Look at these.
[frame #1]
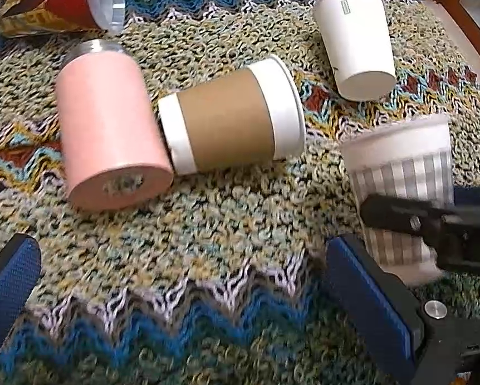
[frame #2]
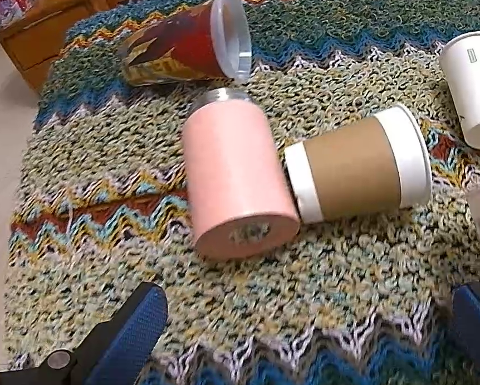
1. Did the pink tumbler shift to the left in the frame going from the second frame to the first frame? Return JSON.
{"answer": "yes"}
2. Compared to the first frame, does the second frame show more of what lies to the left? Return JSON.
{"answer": "yes"}
